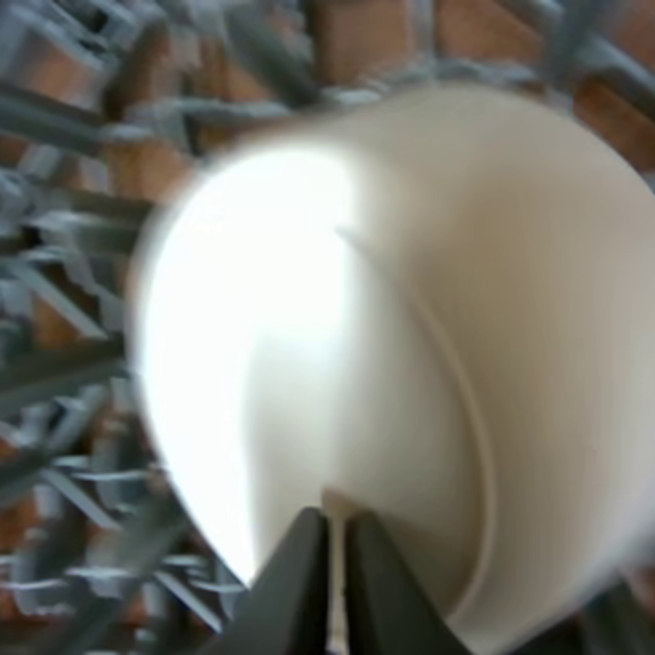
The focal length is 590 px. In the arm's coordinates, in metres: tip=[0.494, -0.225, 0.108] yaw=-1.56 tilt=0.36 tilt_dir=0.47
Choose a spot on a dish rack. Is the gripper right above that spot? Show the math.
Dish rack: at (42, 528)
Going straight down, the gripper lands at: (386, 403)
Offset right in the image ~ -0.121 m
Offset up in the image ~ -0.050 m
Image right, in the arm's axes = (cos(yaw), sin(yaw)) = (cos(-1.56), sin(-1.56)) = (0.011, -1.000)
Image up, in the arm's axes = (-sin(yaw), cos(yaw)) = (1.000, 0.011)
Move = offset right * image right + offset up * image up = -0.121 * (0.011, -1.000) + (-0.050) * (1.000, 0.011) = (-0.051, 0.120) m
Target = tip + move = (0.494, -0.225) + (-0.051, 0.120) = (0.443, -0.105) m
Distance to move = sqrt((-0.051)**2 + 0.120**2) = 0.130 m
Lined up (within 0.02 m)? 0.130 >= 0.02, so no
